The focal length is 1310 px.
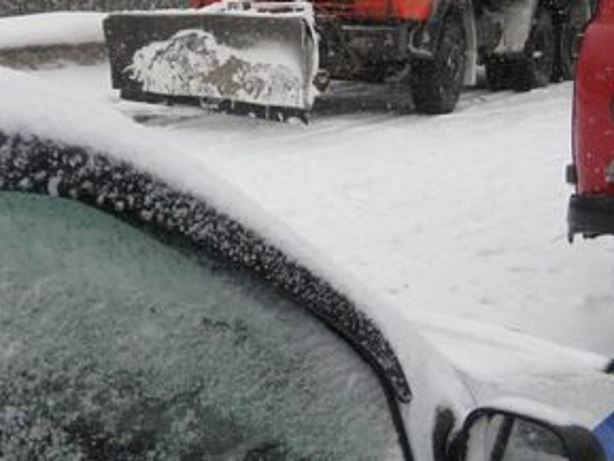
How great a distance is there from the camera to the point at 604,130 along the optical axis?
17.0 feet

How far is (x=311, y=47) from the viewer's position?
1063cm

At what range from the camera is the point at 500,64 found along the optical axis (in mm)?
15633

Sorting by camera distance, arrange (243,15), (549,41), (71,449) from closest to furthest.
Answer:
(71,449) → (243,15) → (549,41)

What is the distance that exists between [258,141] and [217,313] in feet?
30.1

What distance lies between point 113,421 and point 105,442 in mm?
26

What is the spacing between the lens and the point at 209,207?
1.44 m

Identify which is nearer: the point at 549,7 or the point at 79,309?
the point at 79,309

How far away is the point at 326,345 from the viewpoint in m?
1.63

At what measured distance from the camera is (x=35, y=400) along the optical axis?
1259 millimetres

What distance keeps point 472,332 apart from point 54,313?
1406mm

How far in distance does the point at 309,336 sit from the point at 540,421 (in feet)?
1.01

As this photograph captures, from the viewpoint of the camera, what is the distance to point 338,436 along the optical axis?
1628 millimetres

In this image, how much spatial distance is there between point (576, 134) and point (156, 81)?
20.9 feet

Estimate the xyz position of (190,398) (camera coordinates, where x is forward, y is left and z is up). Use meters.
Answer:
(1.47, 0.13, -0.19)

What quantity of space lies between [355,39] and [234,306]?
416 inches

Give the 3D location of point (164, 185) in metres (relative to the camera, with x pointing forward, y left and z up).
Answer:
(1.38, 0.15, 0.05)

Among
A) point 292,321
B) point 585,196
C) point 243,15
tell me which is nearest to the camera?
point 292,321

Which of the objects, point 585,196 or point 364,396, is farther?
point 585,196

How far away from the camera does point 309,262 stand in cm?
159

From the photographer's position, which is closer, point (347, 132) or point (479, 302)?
point (479, 302)

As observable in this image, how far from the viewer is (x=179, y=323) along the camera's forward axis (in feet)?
4.77

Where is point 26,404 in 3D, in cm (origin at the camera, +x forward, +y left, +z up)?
(125, 27, -17)
